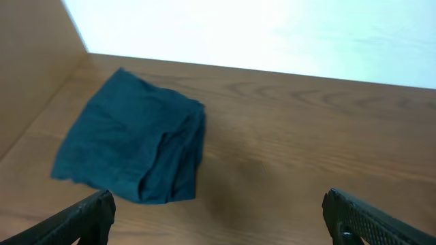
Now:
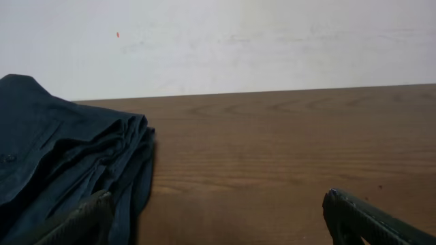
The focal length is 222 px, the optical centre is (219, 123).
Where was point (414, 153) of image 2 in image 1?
[378, 160]
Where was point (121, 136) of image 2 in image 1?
[189, 124]
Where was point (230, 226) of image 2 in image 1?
[244, 185]
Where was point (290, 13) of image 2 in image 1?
[334, 16]
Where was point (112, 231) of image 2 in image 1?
[186, 180]
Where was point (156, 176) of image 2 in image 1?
[205, 144]
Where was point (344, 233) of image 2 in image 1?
on the gripper
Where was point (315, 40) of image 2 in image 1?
[349, 41]
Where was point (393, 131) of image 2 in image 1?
[376, 137]
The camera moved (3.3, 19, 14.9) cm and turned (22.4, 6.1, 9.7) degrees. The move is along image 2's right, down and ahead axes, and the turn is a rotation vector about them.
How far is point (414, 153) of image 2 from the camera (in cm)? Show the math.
Match in image 1: (378, 160)
Lens distortion: small
Without the rotation = (378, 160) rotated by (-22.4, -6.1, -9.7) degrees = (373, 224)
Parallax in y = 224 - 153 = 71 px
Pixels from centre = 224 - 123 = 101 px
Depth = (focal length × move down - pixels from centre × move ahead) / parallax = (222 × 19 - 101 × 14.9) / 71 = (4218 - 1504.9) / 71 = 2713.1 / 71 = 38.2 cm
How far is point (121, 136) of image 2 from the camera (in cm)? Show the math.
Match in image 1: (189, 124)
Lens distortion: small
Without the rotation = (189, 124) rotated by (-22.4, -6.1, -9.7) degrees = (169, 224)
Parallax in y = 224 - 136 = 88 px
Pixels from centre = 224 - 123 = 101 px
Depth = (focal length × move down - pixels from centre × move ahead) / parallax = (222 × 19 - 101 × 14.9) / 88 = (4218 - 1504.9) / 88 = 2713.1 / 88 = 30.8 cm
